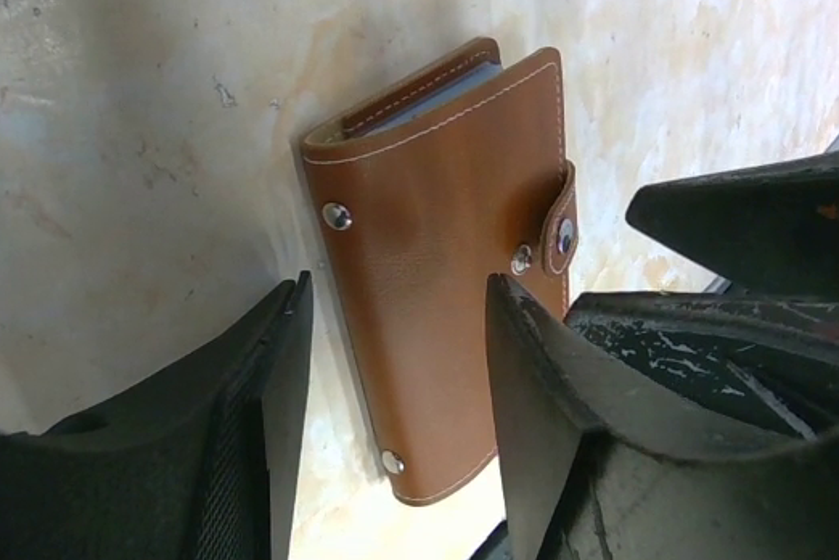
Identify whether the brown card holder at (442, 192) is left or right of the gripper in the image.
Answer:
right
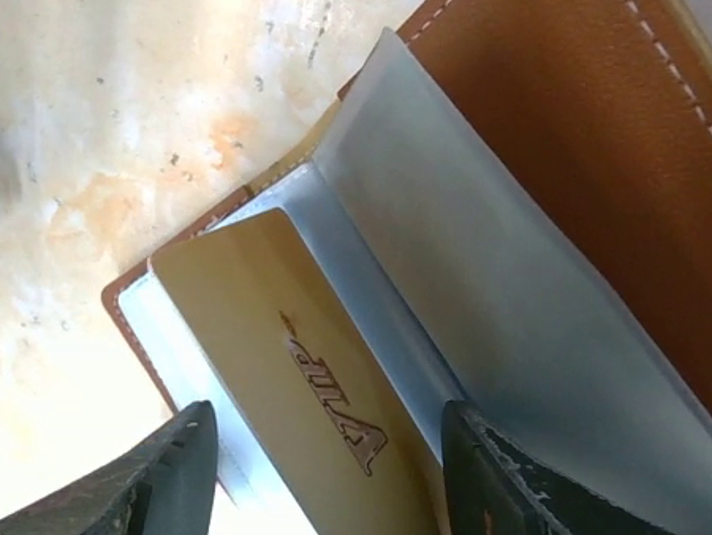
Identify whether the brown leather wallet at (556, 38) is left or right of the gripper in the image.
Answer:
right
